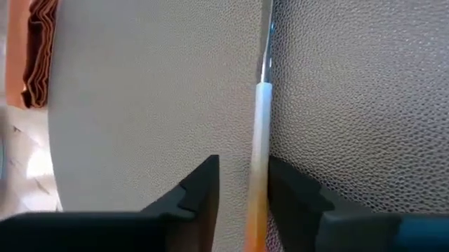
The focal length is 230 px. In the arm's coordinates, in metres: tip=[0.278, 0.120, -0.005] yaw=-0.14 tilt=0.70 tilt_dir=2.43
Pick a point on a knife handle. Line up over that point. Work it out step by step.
Knife handle: pixel (257, 176)
Spot straight below the gripper: (253, 162)
Offset right in the image: about 0.009 m
Offset up in the image: about -0.003 m
Image right, in the arm's axes = (cos(yaw), sin(yaw)) = (cos(-0.14), sin(-0.14)) = (0.990, -0.140)
Image up, in the arm's axes = (-sin(yaw), cos(yaw)) = (0.140, 0.990)
Move = offset right * image right + offset up * image up = 0.009 * (0.990, -0.140) + (-0.003) * (0.140, 0.990) = (0.008, -0.004) m
Goal = tip + move = (0.278, 0.120) + (0.008, -0.004) = (0.286, 0.116) m
Distance to move = sqrt(0.008^2 + (-0.004)^2) = 0.009 m
Already lined up (within 0.02 m)? 0.009 < 0.02, so yes
